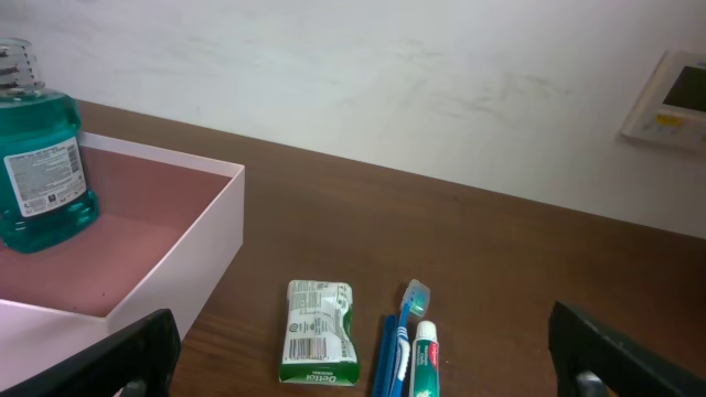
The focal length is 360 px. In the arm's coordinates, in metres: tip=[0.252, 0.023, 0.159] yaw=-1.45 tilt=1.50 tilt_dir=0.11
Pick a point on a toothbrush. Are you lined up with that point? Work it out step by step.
Toothbrush: pixel (417, 293)
Spot straight below the gripper: below the picture
Gap right in the picture ≈ 0.093 m
Gap up in the picture ≈ 0.190 m
Picture right, in the arm's axes = (cos(yaw), sin(yaw)) = (cos(-1.45), sin(-1.45)) = (0.121, -0.993)
Picture up, in the arm's axes = (-sin(yaw), cos(yaw)) = (0.993, 0.121)
Move = gap right × picture right + gap up × picture up = 0.093 × (0.121, -0.993) + 0.190 × (0.993, 0.121) = (0.200, -0.069) m
Goal = tip + move = (0.252, 0.023) + (0.200, -0.069) = (0.452, -0.046) m
Length of the move = √(0.200² + (-0.069)²) = 0.212 m
Lined up (within 0.02 m)? 0.212 ≥ 0.02, so no
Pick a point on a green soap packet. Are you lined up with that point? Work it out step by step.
Green soap packet: pixel (320, 357)
Spot straight below the gripper: below the picture
Gap right in the picture ≈ 0.003 m
Gap up in the picture ≈ 0.093 m
Picture right, in the arm's axes = (cos(yaw), sin(yaw)) = (cos(-1.45), sin(-1.45)) = (0.121, -0.993)
Picture up, in the arm's axes = (-sin(yaw), cos(yaw)) = (0.993, 0.121)
Move = gap right × picture right + gap up × picture up = 0.003 × (0.121, -0.993) + 0.093 × (0.993, 0.121) = (0.093, 0.008) m
Goal = tip + move = (0.252, 0.023) + (0.093, 0.008) = (0.345, 0.031) m
Length of the move = √(0.093² + 0.008²) = 0.093 m
Lined up (within 0.02 m)? 0.093 ≥ 0.02, so no
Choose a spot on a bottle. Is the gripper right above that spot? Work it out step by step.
Bottle: pixel (47, 197)
Spot straight below the gripper: below the picture
Gap right in the picture ≈ -0.249 m
Gap up in the picture ≈ 0.201 m
Picture right, in the arm's axes = (cos(yaw), sin(yaw)) = (cos(-1.45), sin(-1.45)) = (0.121, -0.993)
Picture up, in the arm's axes = (-sin(yaw), cos(yaw)) = (0.993, 0.121)
Move = gap right × picture right + gap up × picture up = -0.249 × (0.121, -0.993) + 0.201 × (0.993, 0.121) = (0.169, 0.272) m
Goal = tip + move = (0.252, 0.023) + (0.169, 0.272) = (0.421, 0.295) m
Length of the move = √(0.169² + 0.272²) = 0.320 m
Lined up (within 0.02 m)? 0.320 ≥ 0.02, so no
